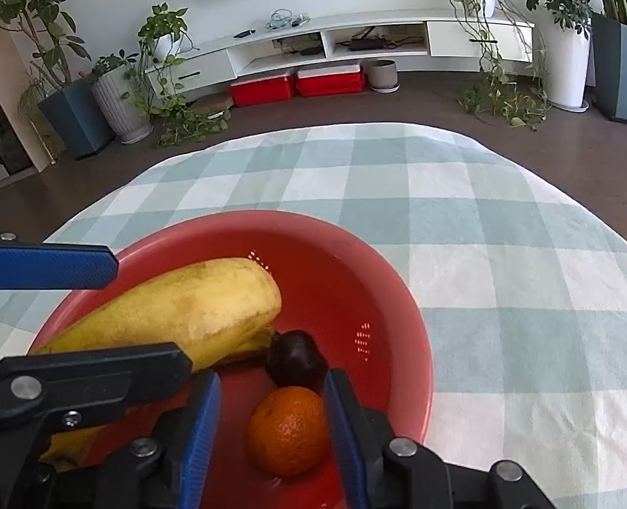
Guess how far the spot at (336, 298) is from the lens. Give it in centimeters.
about 16.3 cm
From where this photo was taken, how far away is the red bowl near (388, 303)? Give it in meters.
about 0.132 m
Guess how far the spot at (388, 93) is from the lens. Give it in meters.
about 1.690 m
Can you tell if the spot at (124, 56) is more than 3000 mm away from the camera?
no
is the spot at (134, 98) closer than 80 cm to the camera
no
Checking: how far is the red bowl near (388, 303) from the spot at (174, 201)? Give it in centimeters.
about 26.8 cm
